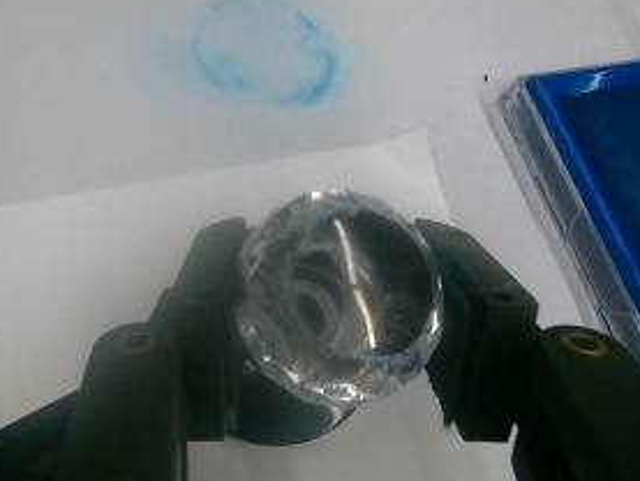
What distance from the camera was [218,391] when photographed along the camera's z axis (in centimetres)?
7.8

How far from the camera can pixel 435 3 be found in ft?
0.652

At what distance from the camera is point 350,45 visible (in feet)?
0.592

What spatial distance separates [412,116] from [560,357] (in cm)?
12.2

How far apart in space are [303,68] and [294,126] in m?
0.024

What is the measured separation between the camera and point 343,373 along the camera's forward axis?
0.083 m

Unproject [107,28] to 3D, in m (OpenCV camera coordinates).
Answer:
(-0.068, -0.068, 0.156)

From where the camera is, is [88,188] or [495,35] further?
[495,35]

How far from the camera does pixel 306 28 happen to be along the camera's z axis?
17.8cm

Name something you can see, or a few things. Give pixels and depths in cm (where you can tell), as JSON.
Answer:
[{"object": "clear faceted stamp handle", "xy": [338, 292]}, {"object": "small white paper", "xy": [65, 271], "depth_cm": 12.8}]

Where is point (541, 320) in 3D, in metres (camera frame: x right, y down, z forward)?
(0.070, 0.025, 0.162)

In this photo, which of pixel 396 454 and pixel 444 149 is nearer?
pixel 396 454

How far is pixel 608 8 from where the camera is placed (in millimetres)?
226

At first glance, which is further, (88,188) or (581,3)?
(581,3)

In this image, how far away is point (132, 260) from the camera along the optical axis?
0.134m

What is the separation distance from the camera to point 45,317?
0.123 meters

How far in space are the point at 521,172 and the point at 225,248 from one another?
0.416 feet

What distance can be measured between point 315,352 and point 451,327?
0.076 ft
